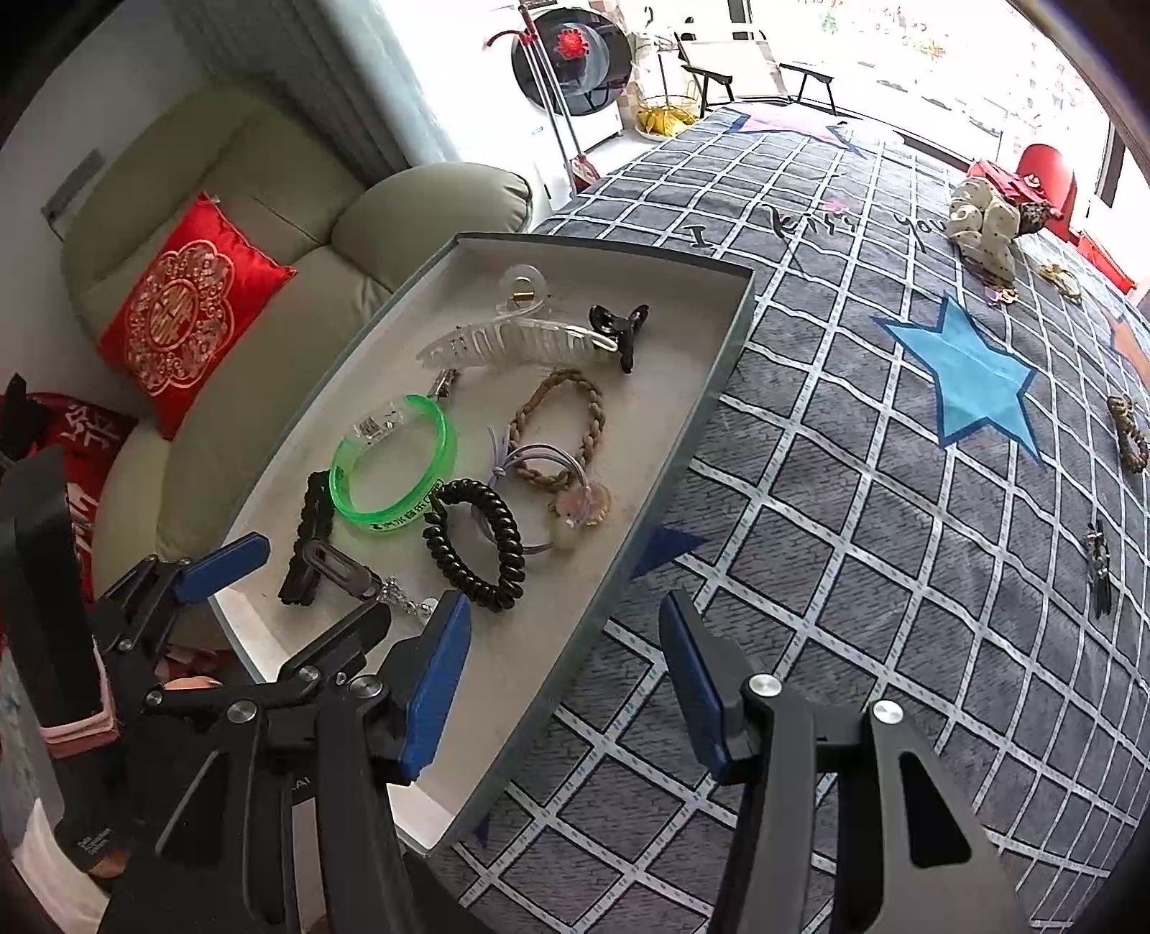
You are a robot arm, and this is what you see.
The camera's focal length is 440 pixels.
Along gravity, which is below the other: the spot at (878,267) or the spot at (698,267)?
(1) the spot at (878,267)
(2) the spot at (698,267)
1
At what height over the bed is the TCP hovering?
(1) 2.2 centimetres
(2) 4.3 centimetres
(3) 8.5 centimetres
2
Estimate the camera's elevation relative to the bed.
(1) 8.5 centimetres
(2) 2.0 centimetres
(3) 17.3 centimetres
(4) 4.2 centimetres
3
